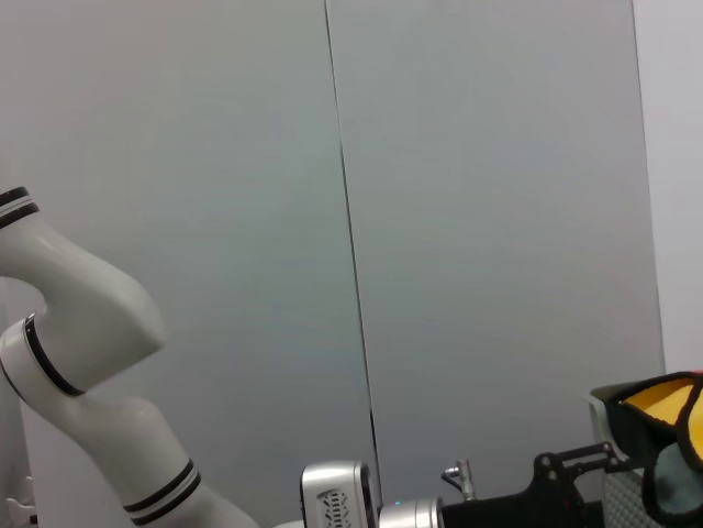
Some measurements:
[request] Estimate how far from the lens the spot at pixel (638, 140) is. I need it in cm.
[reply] The depth of the spot at pixel (638, 140) is 86.3 cm.
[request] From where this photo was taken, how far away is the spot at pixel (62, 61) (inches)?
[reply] Looking through the camera, the spot at pixel (62, 61) is about 29.8 in away.
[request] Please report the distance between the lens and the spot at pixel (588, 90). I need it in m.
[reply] Measured from the camera, the spot at pixel (588, 90) is 0.851 m away.
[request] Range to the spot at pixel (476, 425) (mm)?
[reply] From where the picture was taken, the spot at pixel (476, 425) is about 837 mm away.
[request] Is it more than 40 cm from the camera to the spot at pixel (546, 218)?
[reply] Yes.
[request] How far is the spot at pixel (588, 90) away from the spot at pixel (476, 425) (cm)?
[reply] A straight line from the spot at pixel (588, 90) to the spot at pixel (476, 425) would be 44.6 cm long.
